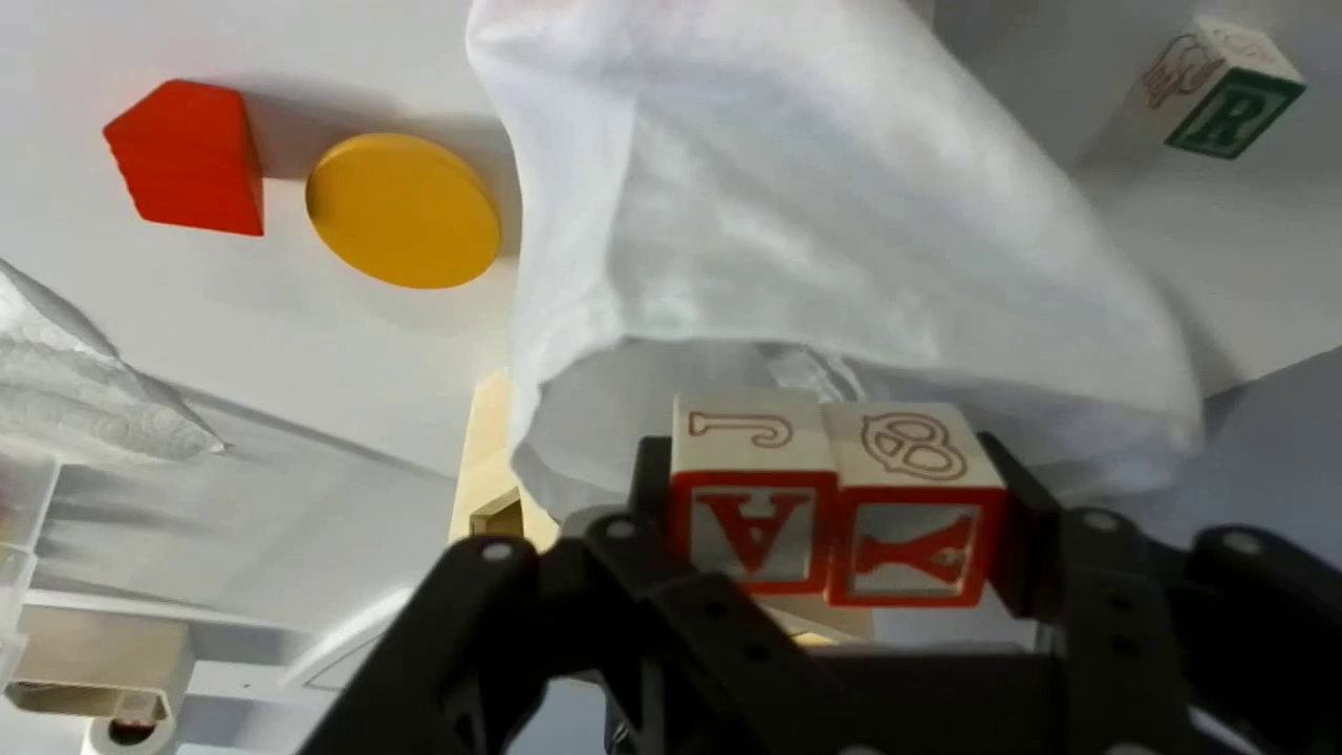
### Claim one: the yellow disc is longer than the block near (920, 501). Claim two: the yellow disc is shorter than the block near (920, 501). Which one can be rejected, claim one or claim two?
claim two

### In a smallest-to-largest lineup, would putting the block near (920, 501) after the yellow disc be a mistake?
yes

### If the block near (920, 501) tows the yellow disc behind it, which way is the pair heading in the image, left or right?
right

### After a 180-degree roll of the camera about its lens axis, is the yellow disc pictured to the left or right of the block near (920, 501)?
right

